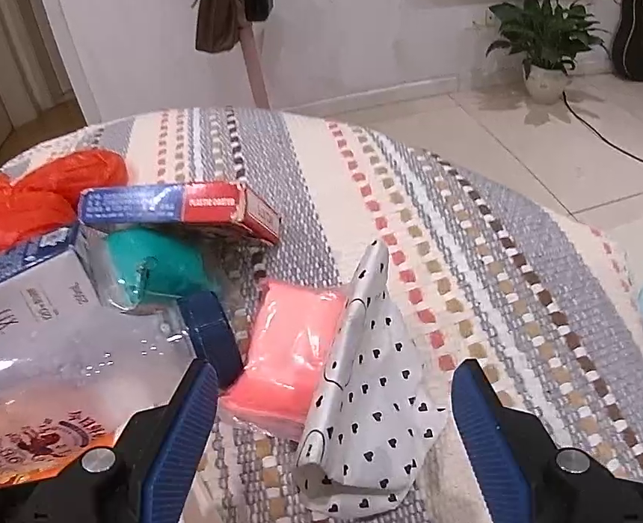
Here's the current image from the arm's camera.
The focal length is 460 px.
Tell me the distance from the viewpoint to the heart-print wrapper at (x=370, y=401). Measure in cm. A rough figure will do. about 15 centimeters
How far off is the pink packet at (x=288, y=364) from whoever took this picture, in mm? about 172 millimeters
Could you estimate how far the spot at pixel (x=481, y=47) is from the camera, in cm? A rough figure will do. about 179 centimeters
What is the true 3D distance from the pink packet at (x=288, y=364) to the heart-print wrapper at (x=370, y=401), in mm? about 36 millimeters
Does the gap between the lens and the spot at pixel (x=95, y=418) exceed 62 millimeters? yes
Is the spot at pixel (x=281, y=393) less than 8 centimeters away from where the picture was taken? no
